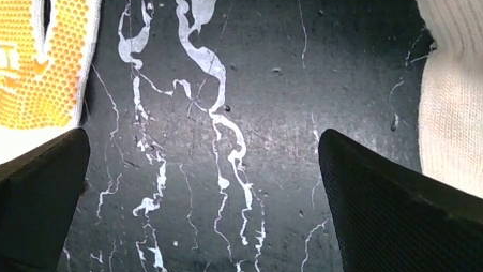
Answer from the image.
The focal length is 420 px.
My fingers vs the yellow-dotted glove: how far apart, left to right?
Estimate: 12.2 cm left.
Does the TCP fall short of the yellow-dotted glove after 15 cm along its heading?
no
